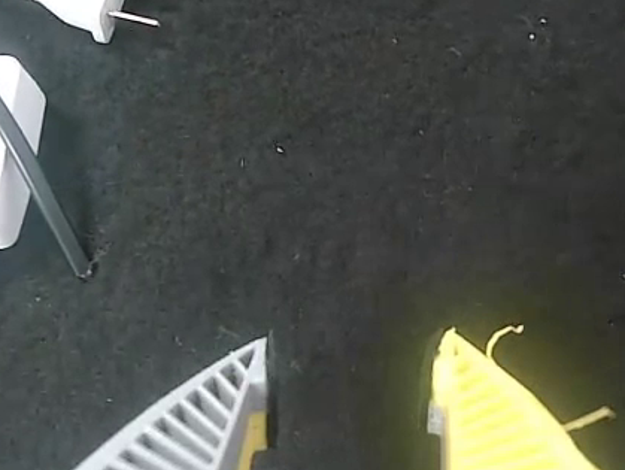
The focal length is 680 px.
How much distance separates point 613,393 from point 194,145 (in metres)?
0.130

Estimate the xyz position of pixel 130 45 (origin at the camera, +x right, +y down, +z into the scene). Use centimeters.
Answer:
(-5.4, -5.6, 20.6)

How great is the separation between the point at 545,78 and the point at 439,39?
33mm

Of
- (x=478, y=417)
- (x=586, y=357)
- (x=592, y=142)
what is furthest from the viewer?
(x=592, y=142)

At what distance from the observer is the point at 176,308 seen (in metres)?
0.177

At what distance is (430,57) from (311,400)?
0.351 feet

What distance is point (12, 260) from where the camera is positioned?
182 mm

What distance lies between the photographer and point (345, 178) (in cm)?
19.0

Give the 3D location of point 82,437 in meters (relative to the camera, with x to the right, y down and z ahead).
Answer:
(-0.056, 0.049, 0.166)

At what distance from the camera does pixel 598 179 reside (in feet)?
0.618

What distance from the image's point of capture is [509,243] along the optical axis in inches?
7.17

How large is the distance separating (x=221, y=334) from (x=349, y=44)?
0.095 metres

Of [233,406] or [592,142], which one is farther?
[592,142]

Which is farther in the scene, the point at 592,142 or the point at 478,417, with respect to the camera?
the point at 592,142

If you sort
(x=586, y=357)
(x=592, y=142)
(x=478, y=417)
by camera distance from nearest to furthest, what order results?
(x=478, y=417), (x=586, y=357), (x=592, y=142)

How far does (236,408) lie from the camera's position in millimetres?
112

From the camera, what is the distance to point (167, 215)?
0.186 meters

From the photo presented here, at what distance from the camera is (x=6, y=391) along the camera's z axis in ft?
0.559

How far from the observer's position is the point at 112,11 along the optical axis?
203 millimetres

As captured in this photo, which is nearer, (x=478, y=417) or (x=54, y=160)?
(x=478, y=417)

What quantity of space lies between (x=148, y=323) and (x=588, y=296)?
0.378 ft

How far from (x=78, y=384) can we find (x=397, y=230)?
91 mm

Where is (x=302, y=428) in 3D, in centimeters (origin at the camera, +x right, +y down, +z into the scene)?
(-0.3, 4.8, 16.6)
